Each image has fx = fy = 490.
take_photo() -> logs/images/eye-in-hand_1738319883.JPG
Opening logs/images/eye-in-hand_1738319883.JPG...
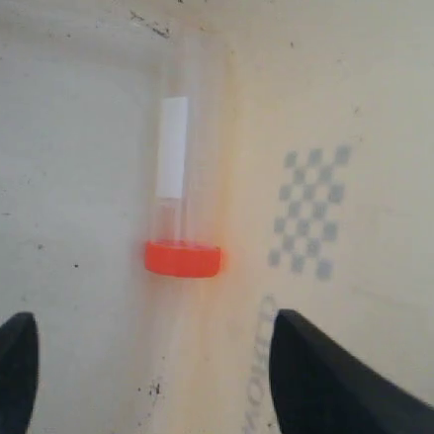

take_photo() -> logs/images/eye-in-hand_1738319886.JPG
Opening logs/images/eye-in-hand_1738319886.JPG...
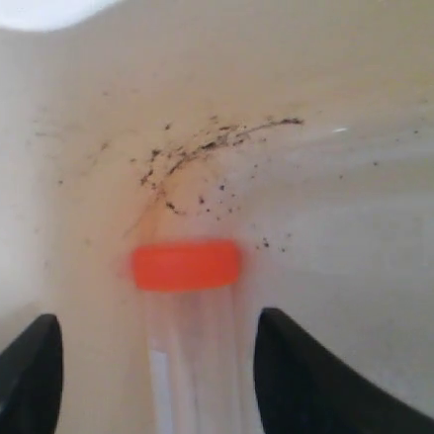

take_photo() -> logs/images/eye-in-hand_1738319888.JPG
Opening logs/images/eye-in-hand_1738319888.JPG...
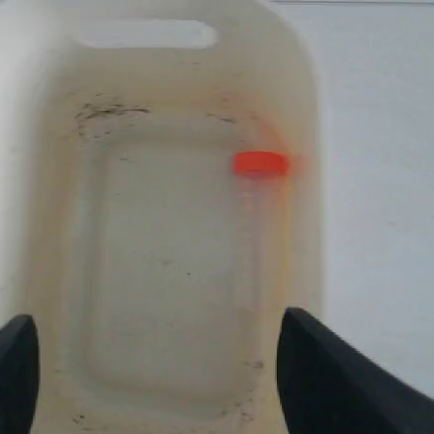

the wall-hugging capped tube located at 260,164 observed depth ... 31.9 centimetres
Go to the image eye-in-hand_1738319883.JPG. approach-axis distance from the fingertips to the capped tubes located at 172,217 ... 10.9 centimetres
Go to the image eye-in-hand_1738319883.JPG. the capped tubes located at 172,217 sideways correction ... right by 0.9 centimetres
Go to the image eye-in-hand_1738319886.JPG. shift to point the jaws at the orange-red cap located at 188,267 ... right by 1.0 centimetres and up by 0.3 centimetres
